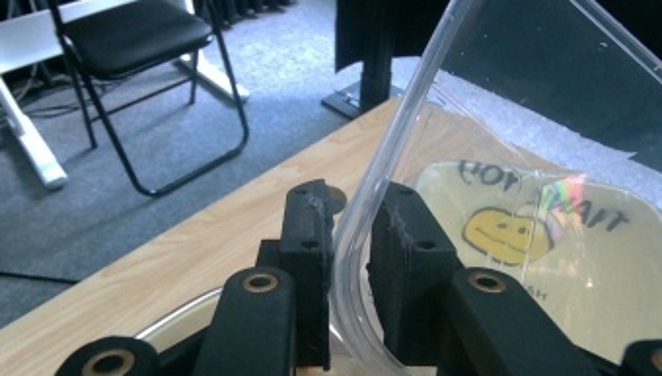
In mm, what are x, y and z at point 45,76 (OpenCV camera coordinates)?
(-1222, -475, 1755)

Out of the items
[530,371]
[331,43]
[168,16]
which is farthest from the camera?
[331,43]

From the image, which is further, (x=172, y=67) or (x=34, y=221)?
(x=172, y=67)

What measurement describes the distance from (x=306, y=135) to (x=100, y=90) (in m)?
0.95

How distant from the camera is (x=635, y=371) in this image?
58mm

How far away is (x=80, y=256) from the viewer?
1.17 metres

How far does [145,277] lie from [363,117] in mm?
355

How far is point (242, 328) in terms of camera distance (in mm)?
61

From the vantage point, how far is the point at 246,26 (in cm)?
222.7

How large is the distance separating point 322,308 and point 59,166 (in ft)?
5.23

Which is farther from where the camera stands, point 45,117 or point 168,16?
point 45,117

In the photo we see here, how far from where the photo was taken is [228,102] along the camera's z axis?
5.623 feet

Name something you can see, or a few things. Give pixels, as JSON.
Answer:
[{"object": "clear plastic lid", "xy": [557, 182]}]

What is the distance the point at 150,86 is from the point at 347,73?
85.9cm

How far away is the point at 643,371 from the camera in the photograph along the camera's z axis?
0.06 meters

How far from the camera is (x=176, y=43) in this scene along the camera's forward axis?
3.840ft

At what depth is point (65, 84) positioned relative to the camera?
1.81 meters

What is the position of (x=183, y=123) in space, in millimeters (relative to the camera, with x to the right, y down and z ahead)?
(-566, -246, 1606)
